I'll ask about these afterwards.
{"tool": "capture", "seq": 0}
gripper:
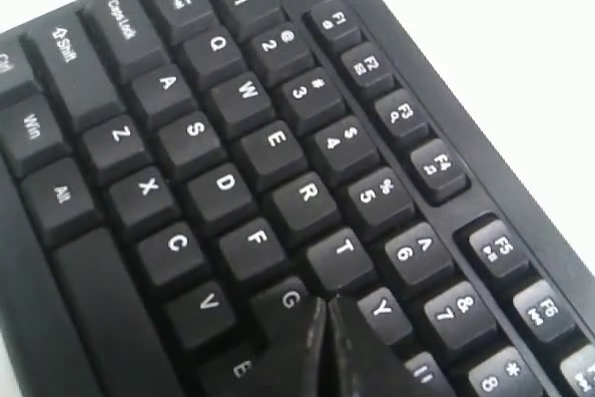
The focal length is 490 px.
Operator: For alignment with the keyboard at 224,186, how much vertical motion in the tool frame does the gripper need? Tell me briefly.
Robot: Nudge it 0.035 m up.
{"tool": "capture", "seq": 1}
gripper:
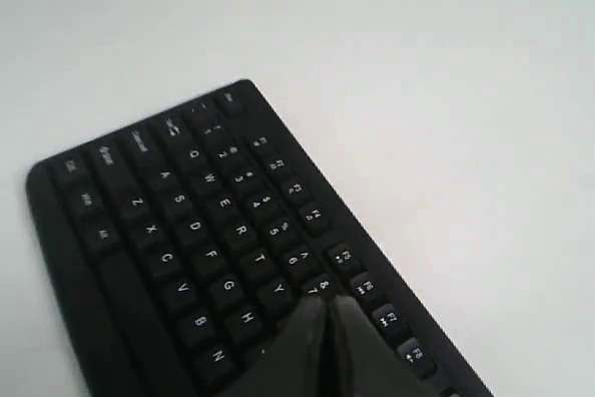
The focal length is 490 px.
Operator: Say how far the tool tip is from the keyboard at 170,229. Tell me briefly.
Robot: 0.152 m in a straight line.
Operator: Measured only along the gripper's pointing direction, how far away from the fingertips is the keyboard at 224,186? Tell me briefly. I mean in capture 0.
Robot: About 0.032 m along the axis.
